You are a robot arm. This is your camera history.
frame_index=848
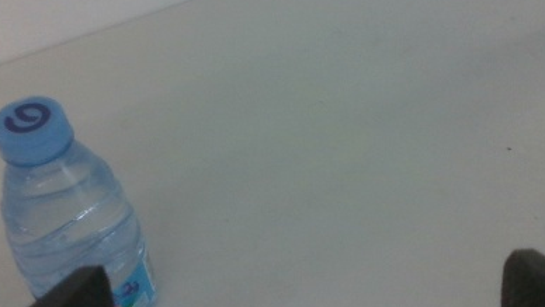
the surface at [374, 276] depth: 407 mm.
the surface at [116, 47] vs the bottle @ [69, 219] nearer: The bottle @ [69, 219].
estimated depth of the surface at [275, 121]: 522 mm.
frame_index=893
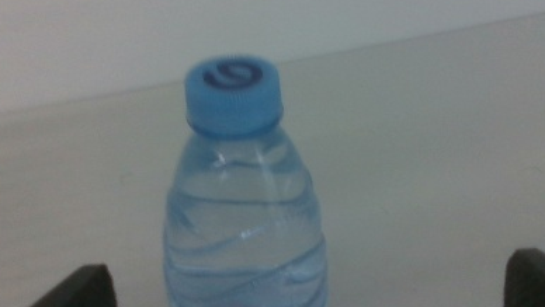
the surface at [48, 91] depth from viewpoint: 528 mm.
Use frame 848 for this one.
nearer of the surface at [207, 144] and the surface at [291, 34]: The surface at [207, 144].
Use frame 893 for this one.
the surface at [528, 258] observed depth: 107 mm.
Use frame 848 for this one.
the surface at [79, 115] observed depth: 545 mm.
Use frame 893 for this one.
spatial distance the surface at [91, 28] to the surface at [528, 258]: 455 mm.
